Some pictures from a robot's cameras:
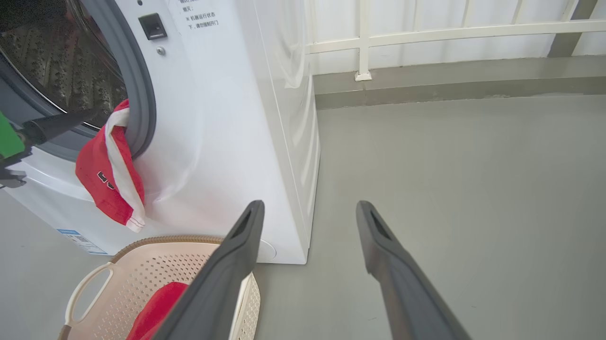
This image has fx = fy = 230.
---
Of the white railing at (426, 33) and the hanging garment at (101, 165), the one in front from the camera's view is the hanging garment.
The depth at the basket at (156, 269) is 505 millimeters.
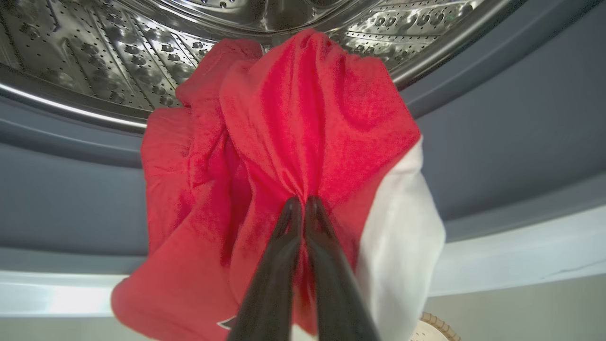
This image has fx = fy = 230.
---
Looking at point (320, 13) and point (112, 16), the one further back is point (320, 13).
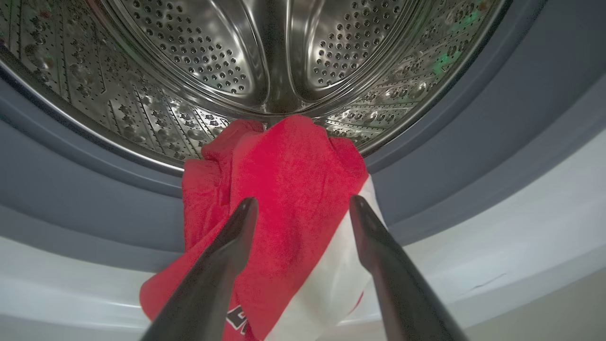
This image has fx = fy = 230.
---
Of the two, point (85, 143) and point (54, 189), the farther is point (85, 143).
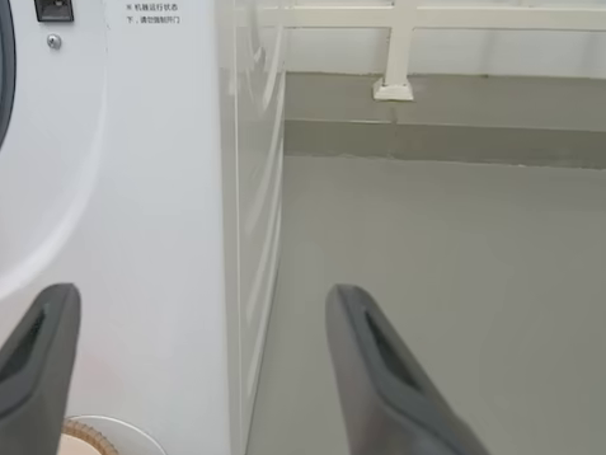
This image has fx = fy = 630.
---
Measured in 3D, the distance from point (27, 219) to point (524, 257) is 773 millimeters.
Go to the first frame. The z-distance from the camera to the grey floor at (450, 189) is 632 millimeters.
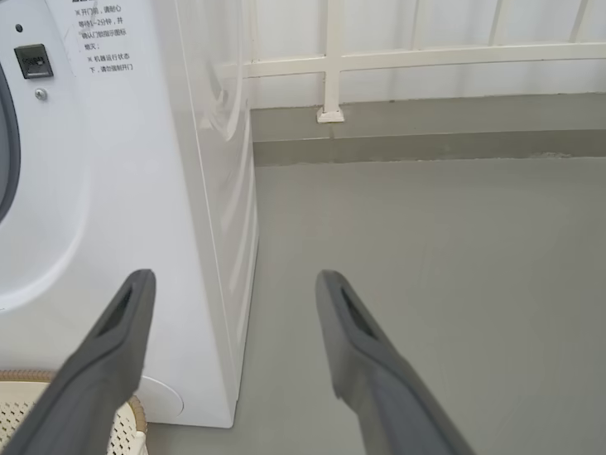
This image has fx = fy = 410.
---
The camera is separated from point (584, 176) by 1091 millimeters.
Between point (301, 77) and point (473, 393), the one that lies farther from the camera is point (301, 77).
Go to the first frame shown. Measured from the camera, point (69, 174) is 411 millimeters away.
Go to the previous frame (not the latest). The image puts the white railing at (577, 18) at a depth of 1268 millimeters.
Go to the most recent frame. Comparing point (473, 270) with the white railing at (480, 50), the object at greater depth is the white railing at (480, 50).
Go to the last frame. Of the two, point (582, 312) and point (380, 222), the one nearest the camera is point (582, 312).
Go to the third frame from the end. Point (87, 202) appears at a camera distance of 139 millimeters.
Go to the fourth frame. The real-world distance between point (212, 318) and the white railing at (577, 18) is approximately 1095 millimeters.
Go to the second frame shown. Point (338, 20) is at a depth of 346 millimeters.
